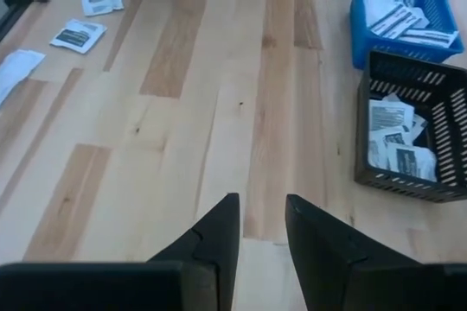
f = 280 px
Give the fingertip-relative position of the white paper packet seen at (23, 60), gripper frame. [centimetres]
left by 26, up by 5 and forward by 25
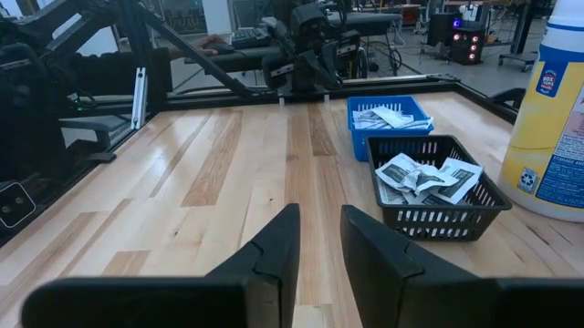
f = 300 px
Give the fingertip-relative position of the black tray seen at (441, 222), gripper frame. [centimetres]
right by 12, down by 9 and forward by 14
